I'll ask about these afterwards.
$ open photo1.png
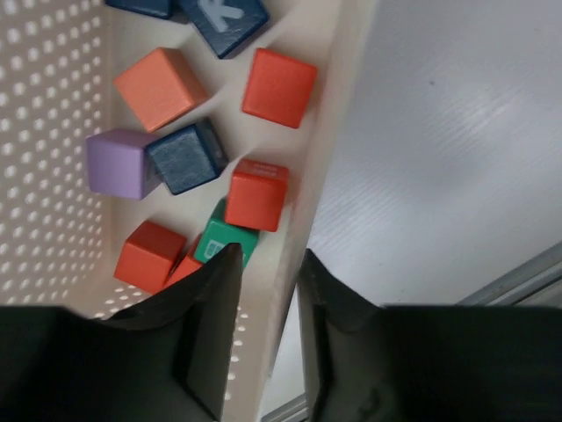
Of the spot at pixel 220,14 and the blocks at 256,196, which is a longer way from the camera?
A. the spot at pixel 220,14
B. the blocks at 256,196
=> B.
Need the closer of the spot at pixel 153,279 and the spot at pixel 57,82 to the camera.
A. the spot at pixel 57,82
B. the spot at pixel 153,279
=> A.
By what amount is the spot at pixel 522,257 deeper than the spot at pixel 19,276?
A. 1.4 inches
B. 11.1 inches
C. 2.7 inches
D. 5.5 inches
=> C.
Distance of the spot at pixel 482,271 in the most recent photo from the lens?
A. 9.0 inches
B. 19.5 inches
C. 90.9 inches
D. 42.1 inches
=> A.
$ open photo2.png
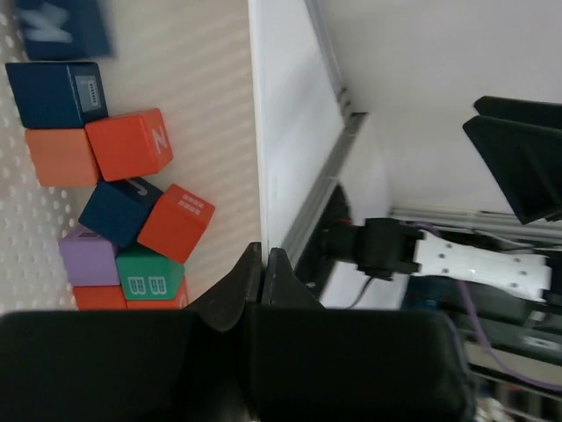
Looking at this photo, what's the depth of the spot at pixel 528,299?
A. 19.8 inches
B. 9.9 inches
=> A.
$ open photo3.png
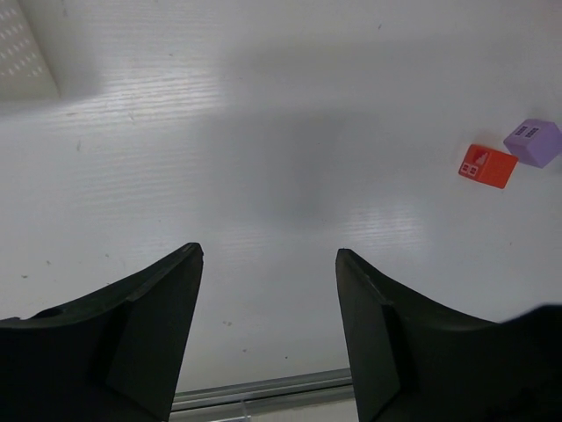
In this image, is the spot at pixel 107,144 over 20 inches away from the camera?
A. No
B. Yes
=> A.
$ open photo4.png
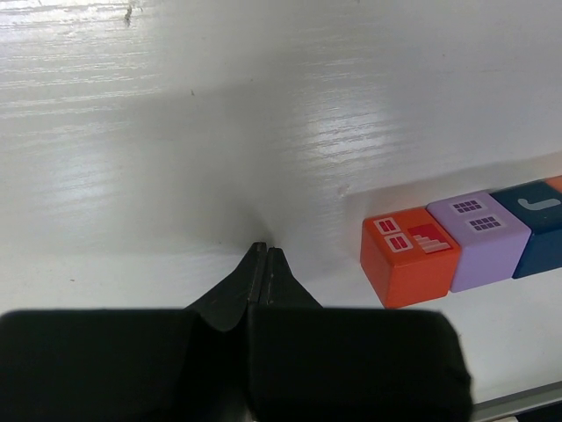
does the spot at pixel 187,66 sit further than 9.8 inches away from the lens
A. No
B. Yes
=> A.
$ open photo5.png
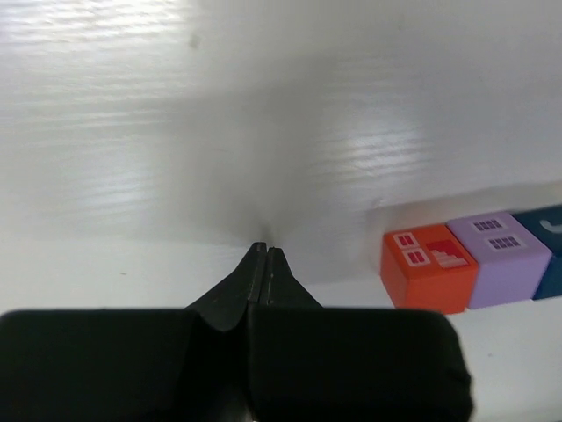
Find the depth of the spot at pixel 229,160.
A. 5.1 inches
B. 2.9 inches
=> A.
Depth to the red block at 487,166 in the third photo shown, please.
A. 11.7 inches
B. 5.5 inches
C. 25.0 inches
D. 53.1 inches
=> A.
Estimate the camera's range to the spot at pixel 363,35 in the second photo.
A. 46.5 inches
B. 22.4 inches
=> B.
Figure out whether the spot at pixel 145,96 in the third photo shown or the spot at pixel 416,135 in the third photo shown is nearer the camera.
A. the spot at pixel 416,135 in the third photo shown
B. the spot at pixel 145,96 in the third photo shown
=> B.
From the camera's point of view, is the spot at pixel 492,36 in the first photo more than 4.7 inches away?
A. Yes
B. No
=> A.
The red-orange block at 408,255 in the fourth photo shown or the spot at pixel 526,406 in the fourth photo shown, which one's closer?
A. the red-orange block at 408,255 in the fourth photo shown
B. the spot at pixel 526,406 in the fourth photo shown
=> A.
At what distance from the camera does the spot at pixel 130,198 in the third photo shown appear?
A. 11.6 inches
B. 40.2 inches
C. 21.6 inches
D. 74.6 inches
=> A.
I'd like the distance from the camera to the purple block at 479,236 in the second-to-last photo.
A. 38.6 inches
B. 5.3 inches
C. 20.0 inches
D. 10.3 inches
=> B.
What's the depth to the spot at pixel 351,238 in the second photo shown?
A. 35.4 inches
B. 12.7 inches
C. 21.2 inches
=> C.
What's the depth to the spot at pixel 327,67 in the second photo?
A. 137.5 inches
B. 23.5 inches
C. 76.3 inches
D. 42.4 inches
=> B.
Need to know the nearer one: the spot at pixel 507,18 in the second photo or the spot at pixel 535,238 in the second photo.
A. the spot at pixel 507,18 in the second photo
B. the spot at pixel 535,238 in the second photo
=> A.
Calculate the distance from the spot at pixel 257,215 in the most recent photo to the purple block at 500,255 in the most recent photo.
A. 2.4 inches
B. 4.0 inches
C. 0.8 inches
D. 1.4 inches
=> B.
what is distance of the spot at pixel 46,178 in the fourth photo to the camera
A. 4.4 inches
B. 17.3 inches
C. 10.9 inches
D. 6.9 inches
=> A.
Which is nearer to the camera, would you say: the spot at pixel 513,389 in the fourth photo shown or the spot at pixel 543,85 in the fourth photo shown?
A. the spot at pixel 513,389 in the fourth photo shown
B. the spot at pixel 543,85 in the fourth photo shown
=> B.
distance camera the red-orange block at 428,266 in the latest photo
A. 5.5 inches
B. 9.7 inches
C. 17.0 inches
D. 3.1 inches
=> A.
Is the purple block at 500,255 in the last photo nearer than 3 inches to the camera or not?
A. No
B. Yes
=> A.
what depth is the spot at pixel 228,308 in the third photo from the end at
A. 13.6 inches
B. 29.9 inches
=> A.
